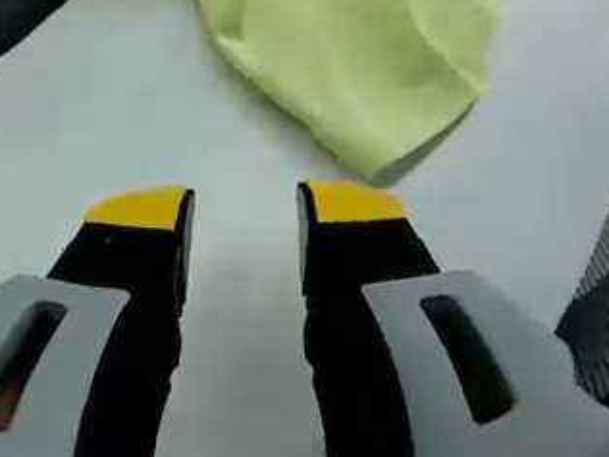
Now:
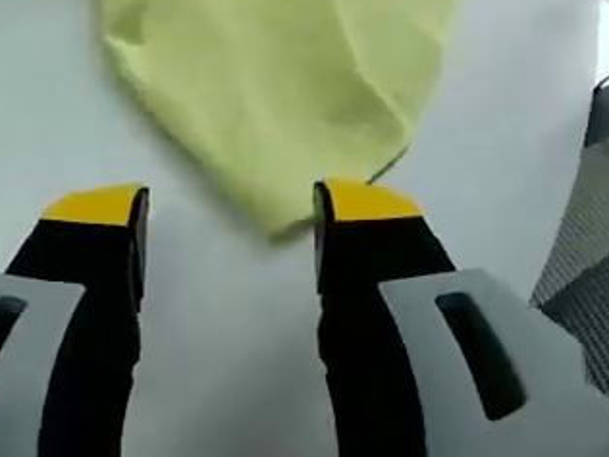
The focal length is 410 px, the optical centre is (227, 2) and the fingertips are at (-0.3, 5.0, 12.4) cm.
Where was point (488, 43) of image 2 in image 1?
[539, 5]
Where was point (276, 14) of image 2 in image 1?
[351, 3]
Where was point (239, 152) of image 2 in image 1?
[338, 116]
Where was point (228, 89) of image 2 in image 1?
[318, 68]
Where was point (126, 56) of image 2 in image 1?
[234, 52]
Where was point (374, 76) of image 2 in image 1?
[442, 45]
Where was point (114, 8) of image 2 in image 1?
[217, 15]
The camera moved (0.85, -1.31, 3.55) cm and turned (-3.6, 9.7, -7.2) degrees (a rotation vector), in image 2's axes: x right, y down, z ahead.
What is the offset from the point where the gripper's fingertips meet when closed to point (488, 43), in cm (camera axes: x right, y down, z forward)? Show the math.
Match in image 1: (539, 5)
Lens distortion: too large to triangulate
Depth by eye ≈ 22.7 cm
Right of the camera ≈ 17.0 cm
Down from the camera ≈ 2.6 cm
From the fingertips = (right, down, depth) − fingertips = (17.0, 2.6, 22.7) − (-0.3, 5.0, 12.4) = (17.3, -2.4, 10.3) cm
Is that point where the fingertips would close? no
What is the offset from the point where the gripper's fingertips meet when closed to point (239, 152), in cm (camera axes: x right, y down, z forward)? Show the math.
Match in image 1: (338, 116)
Lens distortion: small
Corrected for the turn = (338, 116) rotated by (3.6, -9.7, 7.2) degrees = (252, 94)
Parallax in y = 94 − 152 = -58 px
Pixels from centre = 94 − 2 = 92 px
Depth = (focal length × move down − pixels from centre × move ahead) / parallax = (410 × (-1.31) − 92 × 3.55) / (-58) = (-537.1 − 326.6) / (-58) = -863.7 / (-58) = 14.9 cm
Right of the camera ≈ 0.4 cm
Down from the camera ≈ 5.7 cm
From the fingertips = (right, down, depth) − fingertips = (0.4, 5.7, 14.9) − (-0.3, 5.0, 12.4) = (0.7, 0.7, 2.5) cm
Is that point where the fingertips would close? no
